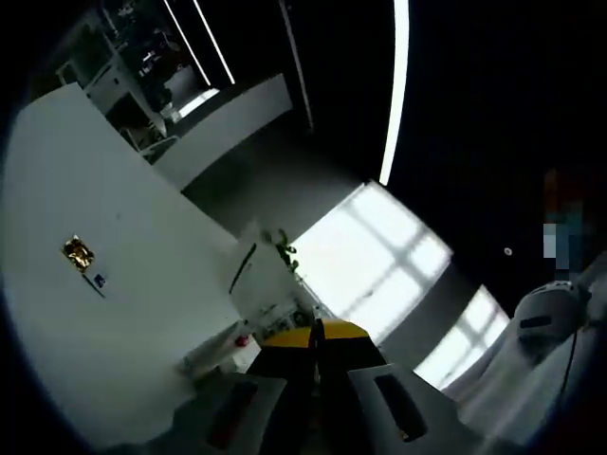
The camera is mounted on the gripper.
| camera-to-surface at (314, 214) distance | 2.91 m |
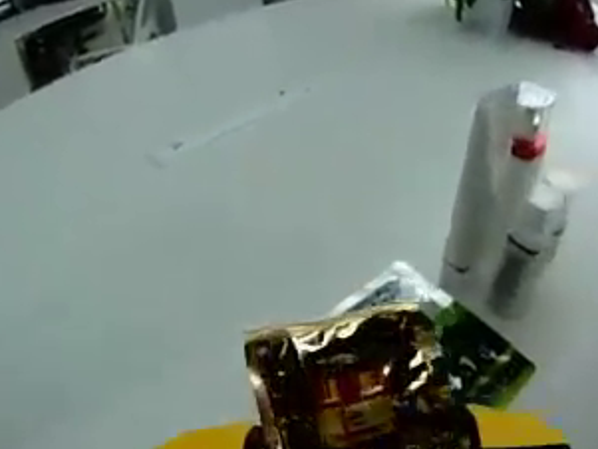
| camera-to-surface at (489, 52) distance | 0.78 m |
